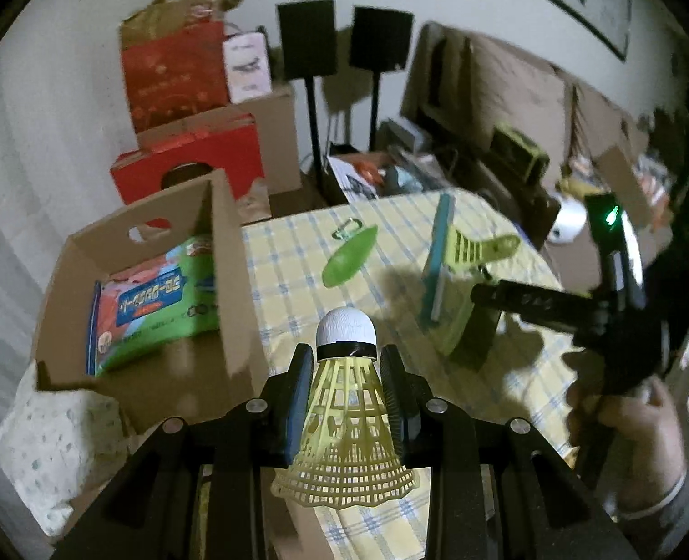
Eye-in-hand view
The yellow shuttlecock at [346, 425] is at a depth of 9.2 centimetres.
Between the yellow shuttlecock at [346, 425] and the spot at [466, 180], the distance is 77.3 centimetres.
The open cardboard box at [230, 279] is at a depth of 17.9 centimetres.
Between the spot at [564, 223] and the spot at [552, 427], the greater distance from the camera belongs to the spot at [564, 223].
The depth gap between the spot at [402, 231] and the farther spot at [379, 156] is 39.2 centimetres.
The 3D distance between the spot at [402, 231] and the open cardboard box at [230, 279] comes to 23.8 centimetres.
